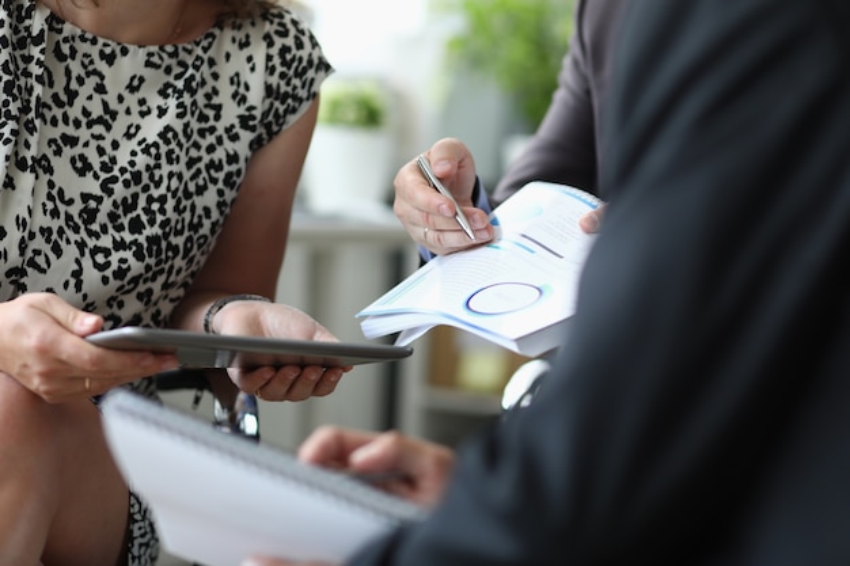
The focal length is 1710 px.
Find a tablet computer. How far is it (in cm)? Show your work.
Position in the image: (243, 348)
Endpoints: (88, 340), (406, 356)
Size in the image = √((406 − 88)² + (356 − 340)²) = 318 px
True size ≈ 22.4 cm
Distance from the camera = focal length × true size ÷ size in the image = 1710 × 22.4 ÷ 318 = 120.5 cm
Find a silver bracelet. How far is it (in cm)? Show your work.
Position in the image: (226, 303)
Endpoints: (204, 319), (261, 295)
Size in the image = √((261 − 204)² + (319 − 295)²) = 62 px
True size ≈ 5.6 cm
Distance from the camera = focal length × true size ÷ size in the image = 1710 × 5.6 ÷ 62 = 154.5 cm
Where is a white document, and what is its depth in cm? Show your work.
Position in the image: (499, 277)
Endpoints: (368, 337), (599, 204)
Size in the image = √((599 − 368)² + (337 − 204)²) = 267 px
True size ≈ 21.6 cm
Distance from the camera = focal length × true size ÷ size in the image = 1710 × 21.6 ÷ 267 = 138.3 cm
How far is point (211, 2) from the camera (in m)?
1.647
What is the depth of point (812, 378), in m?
0.960
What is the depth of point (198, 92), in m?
1.595
